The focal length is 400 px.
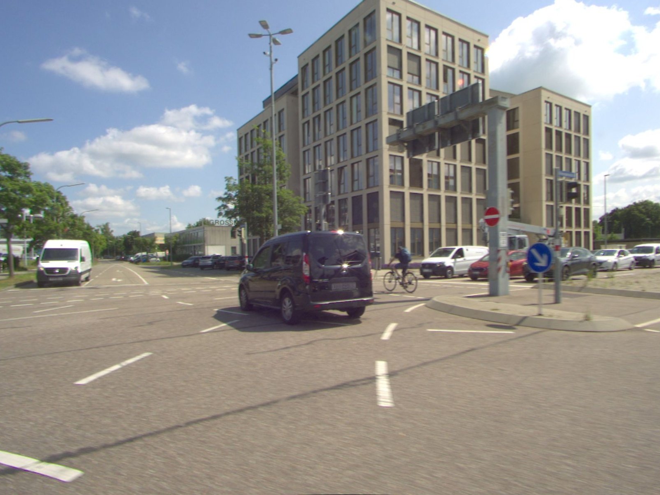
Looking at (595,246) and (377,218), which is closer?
(377,218)

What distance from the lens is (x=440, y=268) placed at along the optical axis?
2269 centimetres

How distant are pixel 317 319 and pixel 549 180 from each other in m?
57.7

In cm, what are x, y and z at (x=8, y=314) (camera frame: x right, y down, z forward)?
(-883, 177, 1140)

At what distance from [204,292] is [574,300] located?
13.7 m

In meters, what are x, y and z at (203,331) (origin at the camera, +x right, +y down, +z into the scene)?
(-2.47, 1.58, 7.96)

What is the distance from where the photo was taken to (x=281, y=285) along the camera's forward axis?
8.35 m

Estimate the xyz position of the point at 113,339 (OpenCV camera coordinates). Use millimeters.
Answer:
(-3884, 1594, 7388)

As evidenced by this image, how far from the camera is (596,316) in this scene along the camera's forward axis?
29.9ft

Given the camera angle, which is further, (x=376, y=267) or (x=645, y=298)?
(x=645, y=298)

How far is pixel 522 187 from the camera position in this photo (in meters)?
58.1

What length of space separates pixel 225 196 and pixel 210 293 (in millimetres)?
19081

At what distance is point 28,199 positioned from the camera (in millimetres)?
25007

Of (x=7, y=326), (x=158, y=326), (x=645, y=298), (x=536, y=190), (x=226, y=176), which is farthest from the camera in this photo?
(x=536, y=190)

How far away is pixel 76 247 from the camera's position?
24.2 meters

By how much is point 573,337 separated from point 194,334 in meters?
6.94

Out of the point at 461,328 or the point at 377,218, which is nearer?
the point at 461,328

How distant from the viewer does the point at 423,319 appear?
8996 mm

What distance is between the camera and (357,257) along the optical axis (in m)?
8.75

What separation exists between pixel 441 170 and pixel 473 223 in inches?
302

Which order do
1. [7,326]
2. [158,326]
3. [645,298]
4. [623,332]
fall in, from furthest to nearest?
1. [645,298]
2. [7,326]
3. [158,326]
4. [623,332]

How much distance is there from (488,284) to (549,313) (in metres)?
9.83

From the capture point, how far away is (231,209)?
36286 millimetres
